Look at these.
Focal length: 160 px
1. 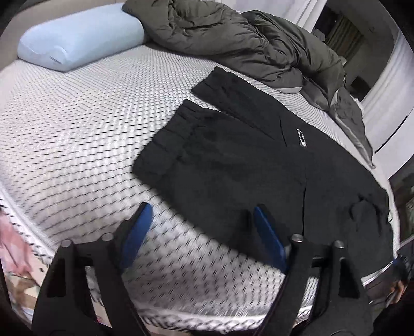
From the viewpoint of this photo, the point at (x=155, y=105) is 0.223 meters away.
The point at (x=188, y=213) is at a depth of 0.134 meters.
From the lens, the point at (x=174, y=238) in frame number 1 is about 0.118 meters away.
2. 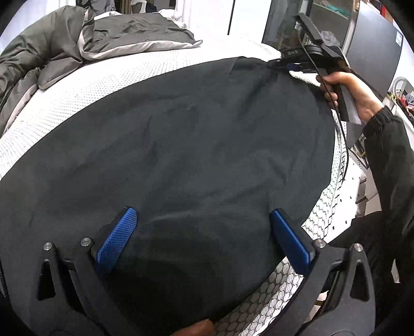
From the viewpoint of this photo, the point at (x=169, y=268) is 0.099 meters away.
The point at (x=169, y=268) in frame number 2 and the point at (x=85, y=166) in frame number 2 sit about 0.137 meters from each other.
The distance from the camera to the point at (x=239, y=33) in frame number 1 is 0.397 meters.
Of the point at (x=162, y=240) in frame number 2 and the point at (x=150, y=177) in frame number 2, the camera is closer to the point at (x=162, y=240) in frame number 2.
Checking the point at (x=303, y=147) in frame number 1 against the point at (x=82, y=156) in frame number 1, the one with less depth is the point at (x=82, y=156) in frame number 1.
